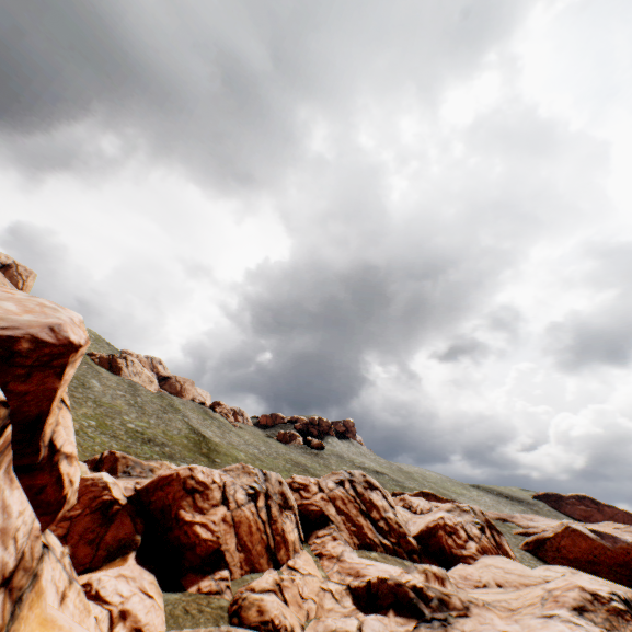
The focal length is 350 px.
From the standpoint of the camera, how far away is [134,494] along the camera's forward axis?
86.3 feet

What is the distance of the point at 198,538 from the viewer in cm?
2419

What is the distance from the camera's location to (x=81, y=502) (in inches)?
940

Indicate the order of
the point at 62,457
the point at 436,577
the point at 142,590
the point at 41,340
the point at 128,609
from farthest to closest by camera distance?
the point at 436,577 → the point at 142,590 → the point at 128,609 → the point at 62,457 → the point at 41,340

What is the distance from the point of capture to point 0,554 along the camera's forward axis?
7784 millimetres

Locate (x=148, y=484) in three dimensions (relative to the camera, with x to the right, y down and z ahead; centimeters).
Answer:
(-1292, 1313, 2656)

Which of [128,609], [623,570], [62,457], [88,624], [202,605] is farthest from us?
[623,570]

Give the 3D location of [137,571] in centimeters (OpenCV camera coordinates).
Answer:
(-1102, 1586, 2106)

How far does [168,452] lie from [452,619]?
1582 inches

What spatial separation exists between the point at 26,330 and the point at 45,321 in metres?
0.63

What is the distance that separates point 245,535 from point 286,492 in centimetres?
790

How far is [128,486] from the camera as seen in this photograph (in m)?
27.4

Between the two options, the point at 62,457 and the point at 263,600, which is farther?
the point at 263,600

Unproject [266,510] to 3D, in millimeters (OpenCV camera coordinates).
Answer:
(-4259, 16988, 29628)

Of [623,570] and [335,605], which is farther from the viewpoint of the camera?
[623,570]

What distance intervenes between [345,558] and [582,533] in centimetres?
3710

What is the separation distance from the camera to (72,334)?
39.4 ft

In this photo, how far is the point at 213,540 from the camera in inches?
964

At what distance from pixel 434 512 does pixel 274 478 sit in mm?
25570

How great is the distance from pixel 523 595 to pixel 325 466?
5146cm

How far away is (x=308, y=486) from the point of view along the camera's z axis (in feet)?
135

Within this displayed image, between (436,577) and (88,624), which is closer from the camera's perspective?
(88,624)

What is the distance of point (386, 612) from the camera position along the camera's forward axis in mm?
23127
